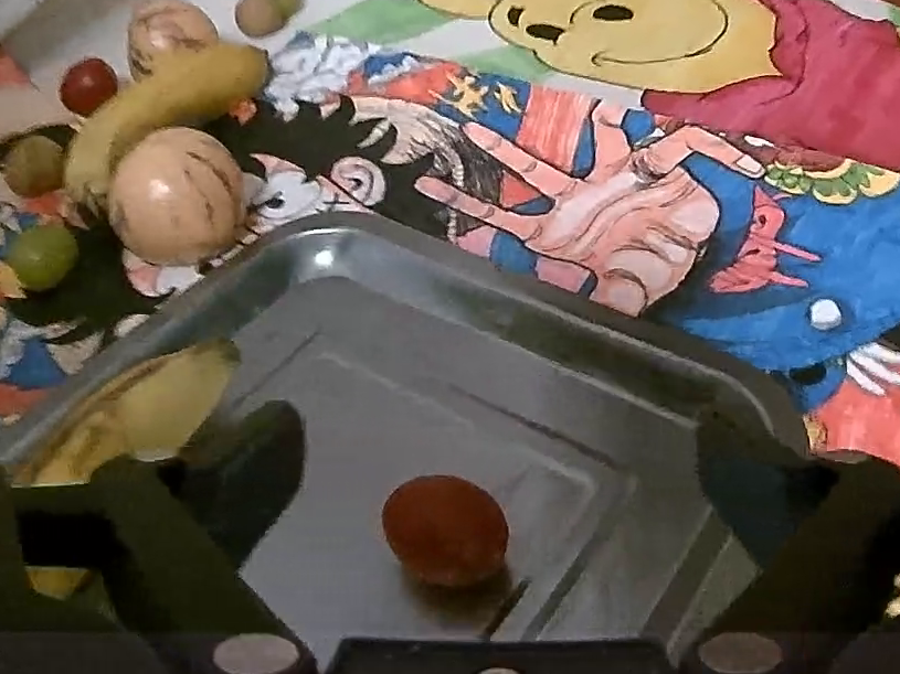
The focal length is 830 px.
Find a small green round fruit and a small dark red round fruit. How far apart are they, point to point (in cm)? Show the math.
Small green round fruit: pixel (44, 254), depth ≈ 28.5 cm
Small dark red round fruit: pixel (445, 526), depth ≈ 18.9 cm
Offset across the image ≈ 17.3 cm
Depth offset = 28.5 - 18.9 = 9.6 cm
Straight-line distance = √(offset across the image² + depth offset²) = √(17.3² + 9.6²) = 19.8 cm
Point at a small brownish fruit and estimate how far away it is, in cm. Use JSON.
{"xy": [32, 164], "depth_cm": 33.2}
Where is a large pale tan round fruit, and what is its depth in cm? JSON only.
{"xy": [176, 194], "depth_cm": 28.0}
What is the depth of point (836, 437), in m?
0.232
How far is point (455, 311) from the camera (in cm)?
28.0
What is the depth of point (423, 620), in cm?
19.3
